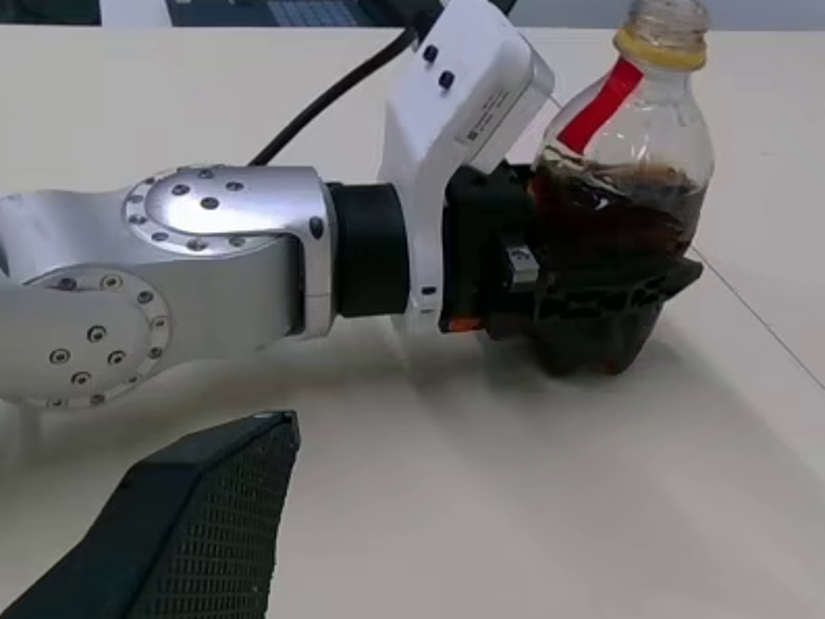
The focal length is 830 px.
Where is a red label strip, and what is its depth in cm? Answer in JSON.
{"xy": [622, 79], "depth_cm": 29.0}
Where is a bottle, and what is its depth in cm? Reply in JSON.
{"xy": [622, 171], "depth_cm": 29.0}
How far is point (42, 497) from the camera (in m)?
0.269
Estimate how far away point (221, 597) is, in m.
0.077
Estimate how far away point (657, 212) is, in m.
0.298
